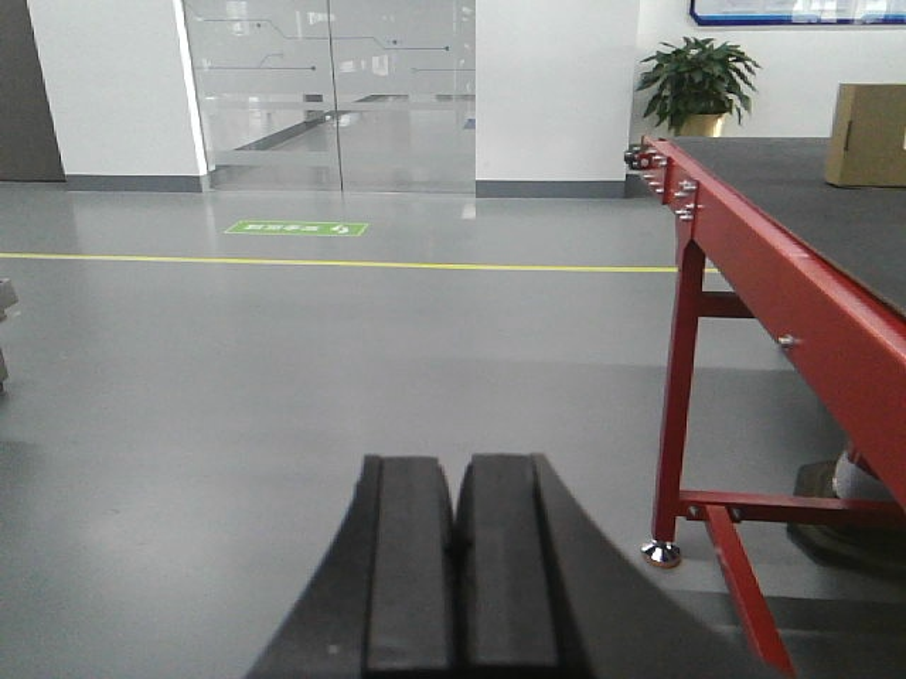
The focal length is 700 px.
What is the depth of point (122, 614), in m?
1.279
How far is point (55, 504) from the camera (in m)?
1.583
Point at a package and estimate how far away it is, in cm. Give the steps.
Location: (865, 135)
Edge pixels: (865, 84), (865, 186)
Size in the image = 186 - 84 = 102 px
True size ≈ 15.6 cm
Depth = focal length · true size / size in the image = 700 · 15.6 / 102 = 107.1 cm
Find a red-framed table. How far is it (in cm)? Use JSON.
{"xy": [794, 285], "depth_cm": 75.1}
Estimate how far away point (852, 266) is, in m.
0.733
